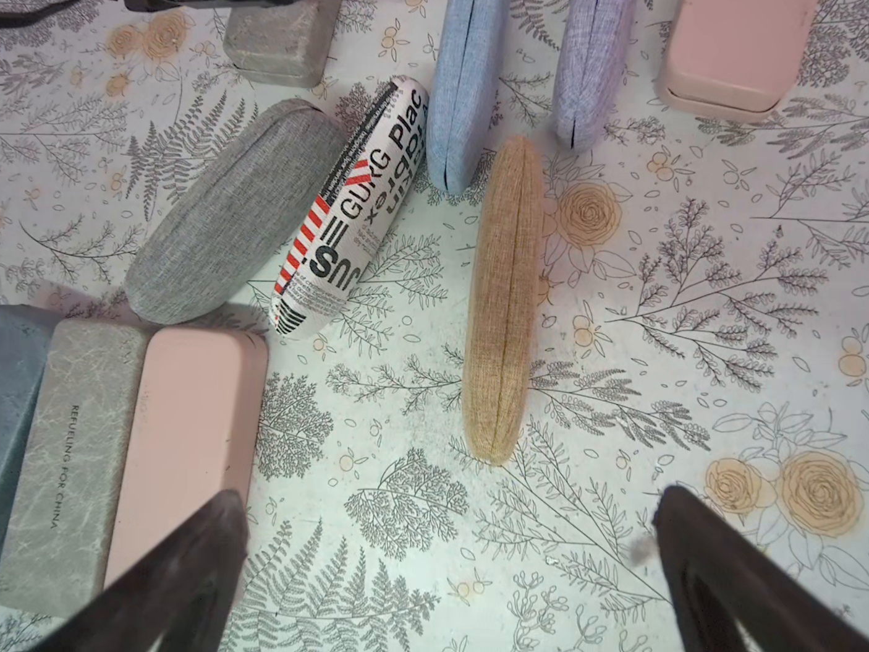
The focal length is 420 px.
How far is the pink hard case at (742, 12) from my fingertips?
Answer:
approx 29.4cm
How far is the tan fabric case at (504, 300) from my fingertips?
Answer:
approx 11.3cm
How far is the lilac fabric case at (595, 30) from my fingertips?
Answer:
approx 23.1cm
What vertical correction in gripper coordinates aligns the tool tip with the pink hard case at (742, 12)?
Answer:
up by 11.1cm
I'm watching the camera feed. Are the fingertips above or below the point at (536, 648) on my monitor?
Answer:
above
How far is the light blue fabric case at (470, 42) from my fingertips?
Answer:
approx 21.9cm
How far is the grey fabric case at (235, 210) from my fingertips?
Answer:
approx 22.2cm
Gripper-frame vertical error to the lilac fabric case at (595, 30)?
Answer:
up by 10.1cm
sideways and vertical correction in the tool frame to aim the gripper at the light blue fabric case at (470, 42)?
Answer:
right by 0.9cm; up by 9.5cm
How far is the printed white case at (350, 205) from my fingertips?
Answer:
approx 17.7cm
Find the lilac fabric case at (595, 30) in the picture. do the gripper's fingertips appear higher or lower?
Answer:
lower
